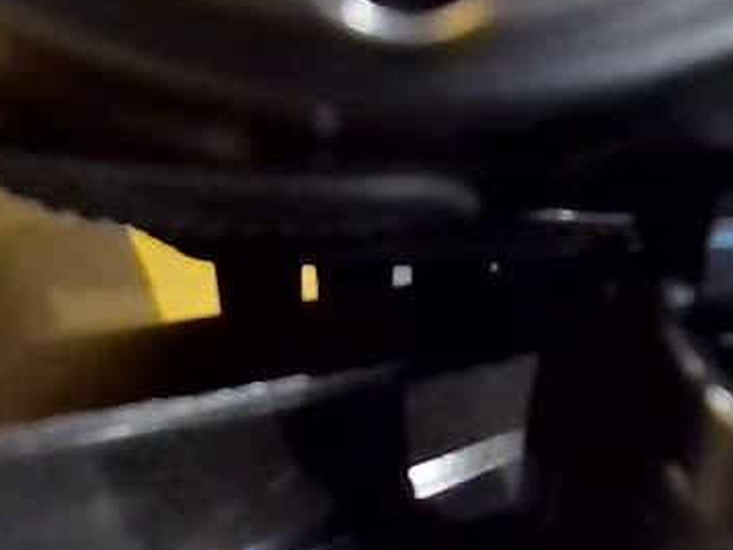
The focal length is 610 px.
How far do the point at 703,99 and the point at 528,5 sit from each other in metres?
0.017

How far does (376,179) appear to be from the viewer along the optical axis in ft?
0.182

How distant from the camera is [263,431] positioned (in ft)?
0.217

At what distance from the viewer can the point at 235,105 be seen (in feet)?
0.170

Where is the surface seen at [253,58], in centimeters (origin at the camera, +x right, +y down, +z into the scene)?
(-0.8, -1.6, 5.0)

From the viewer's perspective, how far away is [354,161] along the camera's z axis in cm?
5.4

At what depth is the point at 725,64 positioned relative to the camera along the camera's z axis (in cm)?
5.0

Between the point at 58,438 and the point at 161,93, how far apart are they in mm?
42

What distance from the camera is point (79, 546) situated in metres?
0.072

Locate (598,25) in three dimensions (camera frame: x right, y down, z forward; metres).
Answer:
(0.017, -0.018, 0.047)

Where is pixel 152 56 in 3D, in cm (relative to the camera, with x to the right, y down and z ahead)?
(-1.6, -1.6, 5.0)

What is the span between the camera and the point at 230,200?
0.059 metres

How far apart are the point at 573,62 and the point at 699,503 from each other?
0.113 ft

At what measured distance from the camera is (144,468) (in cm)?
6.7

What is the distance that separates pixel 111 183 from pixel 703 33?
0.165 ft

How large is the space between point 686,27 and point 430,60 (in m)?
0.019

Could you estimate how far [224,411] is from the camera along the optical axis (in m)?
0.064

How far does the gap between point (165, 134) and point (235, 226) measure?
0.012m
